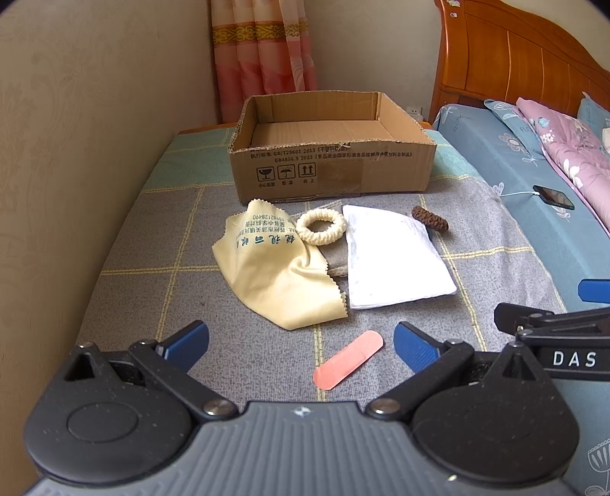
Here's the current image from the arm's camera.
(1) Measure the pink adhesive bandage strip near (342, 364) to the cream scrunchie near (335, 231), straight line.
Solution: Roughly 4.7 in.
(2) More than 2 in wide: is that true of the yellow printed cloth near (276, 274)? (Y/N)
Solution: Y
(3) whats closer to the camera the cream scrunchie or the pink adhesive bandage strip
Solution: The pink adhesive bandage strip, I think.
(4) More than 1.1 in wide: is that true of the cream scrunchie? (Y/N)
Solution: Y
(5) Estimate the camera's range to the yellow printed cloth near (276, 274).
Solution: 10.4 in.
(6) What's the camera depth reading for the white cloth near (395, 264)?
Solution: Somewhere near 9.9 in.
